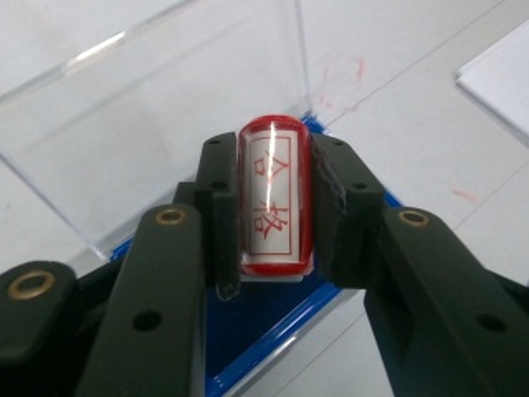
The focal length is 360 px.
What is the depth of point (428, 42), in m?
0.246
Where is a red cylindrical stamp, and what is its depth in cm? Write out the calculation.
Position in the image: (273, 138)
Edges: (273, 116), (276, 276)
Size in the image = sqrt((276 - 273)^2 + (276 - 116)^2) = 160 px
Actual size ≈ 4.8 cm
Depth = focal length * actual size / size in the image = 360 * 4.8 / 160 = 10.8 cm
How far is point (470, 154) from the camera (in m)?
0.213
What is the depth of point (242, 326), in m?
0.163
